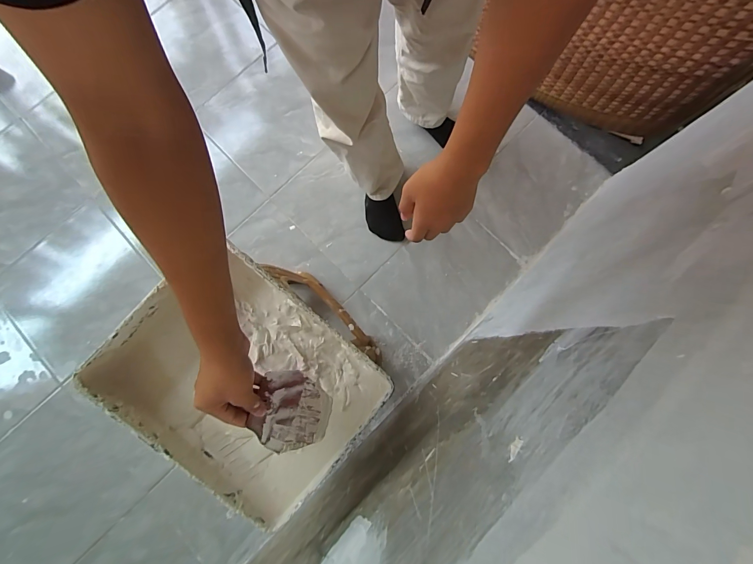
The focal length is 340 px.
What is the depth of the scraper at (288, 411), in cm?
45.2
